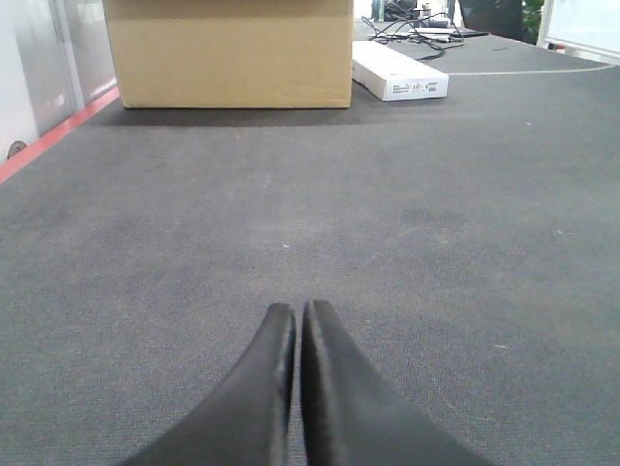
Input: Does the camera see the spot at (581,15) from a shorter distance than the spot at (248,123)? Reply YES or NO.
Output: NO
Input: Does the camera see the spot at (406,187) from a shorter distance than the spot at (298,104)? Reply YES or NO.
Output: YES
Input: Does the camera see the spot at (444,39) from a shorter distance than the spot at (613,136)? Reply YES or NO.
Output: NO
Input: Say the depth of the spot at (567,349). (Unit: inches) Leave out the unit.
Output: 13.9
